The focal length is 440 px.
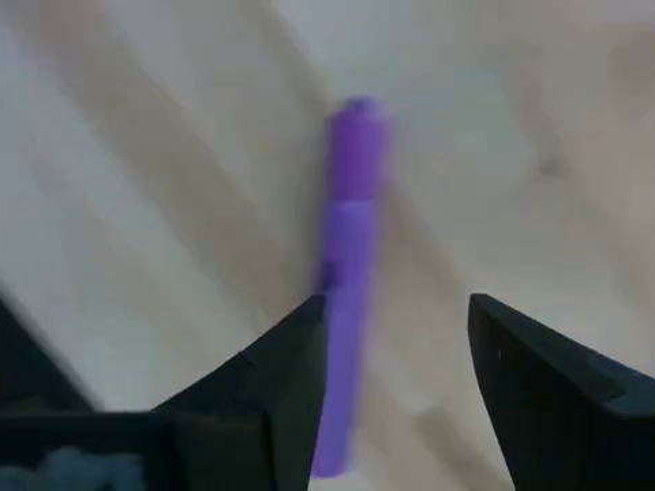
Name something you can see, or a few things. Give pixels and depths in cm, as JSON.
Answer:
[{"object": "purple marker", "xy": [344, 273], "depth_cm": 13.9}]

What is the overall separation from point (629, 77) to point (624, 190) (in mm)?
35

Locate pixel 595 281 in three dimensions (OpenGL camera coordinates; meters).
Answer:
(0.090, -0.012, -0.141)

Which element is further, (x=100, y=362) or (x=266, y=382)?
(x=100, y=362)

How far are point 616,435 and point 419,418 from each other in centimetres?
11.7

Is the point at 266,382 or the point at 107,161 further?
the point at 107,161

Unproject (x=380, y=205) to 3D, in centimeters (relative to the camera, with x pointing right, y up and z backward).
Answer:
(1.8, 1.4, -14.9)

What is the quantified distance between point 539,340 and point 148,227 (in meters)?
0.136

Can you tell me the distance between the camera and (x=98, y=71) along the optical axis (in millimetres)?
154

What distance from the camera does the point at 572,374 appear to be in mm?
64

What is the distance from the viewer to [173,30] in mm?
147

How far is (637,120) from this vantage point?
129 mm

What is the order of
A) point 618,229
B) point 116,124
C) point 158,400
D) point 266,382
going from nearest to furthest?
point 266,382 < point 618,229 < point 116,124 < point 158,400

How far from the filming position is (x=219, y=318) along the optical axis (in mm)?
168

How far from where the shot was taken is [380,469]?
0.558 feet

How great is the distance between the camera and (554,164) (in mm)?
136

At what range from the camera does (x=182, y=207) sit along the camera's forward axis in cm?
16.1

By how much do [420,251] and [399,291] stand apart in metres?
0.016
